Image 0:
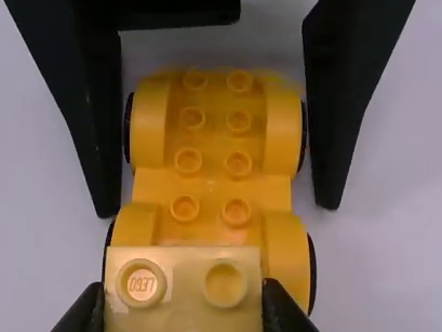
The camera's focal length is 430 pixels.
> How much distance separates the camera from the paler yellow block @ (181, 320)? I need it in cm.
8.4 centimetres
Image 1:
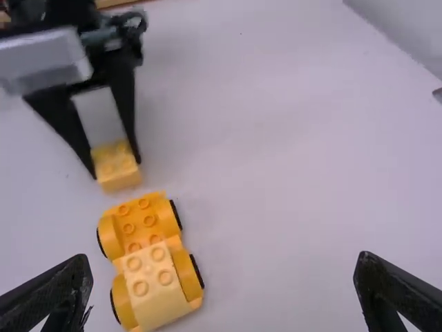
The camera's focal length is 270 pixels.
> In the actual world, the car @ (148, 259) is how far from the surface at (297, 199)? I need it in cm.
13.9 centimetres
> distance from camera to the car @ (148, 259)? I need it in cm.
17.8 centimetres
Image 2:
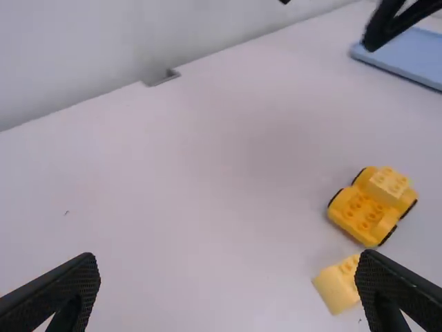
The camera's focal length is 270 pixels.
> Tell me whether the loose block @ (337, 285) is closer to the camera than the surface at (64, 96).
yes
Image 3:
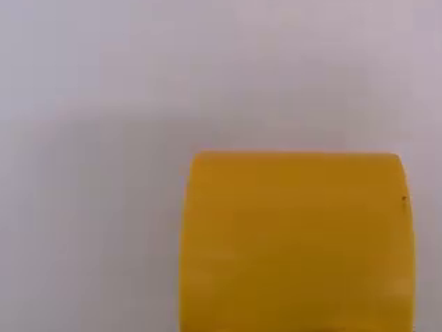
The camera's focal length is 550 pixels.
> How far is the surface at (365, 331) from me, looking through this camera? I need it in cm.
7.2 centimetres
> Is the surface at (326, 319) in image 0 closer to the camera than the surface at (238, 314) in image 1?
yes
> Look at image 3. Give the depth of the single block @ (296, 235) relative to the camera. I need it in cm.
7.4 centimetres
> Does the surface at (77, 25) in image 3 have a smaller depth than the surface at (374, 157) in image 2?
yes
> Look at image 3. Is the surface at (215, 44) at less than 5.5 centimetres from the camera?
no
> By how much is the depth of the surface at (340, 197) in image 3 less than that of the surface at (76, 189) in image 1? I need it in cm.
16.7 centimetres
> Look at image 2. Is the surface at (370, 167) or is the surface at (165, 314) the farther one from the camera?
the surface at (370, 167)
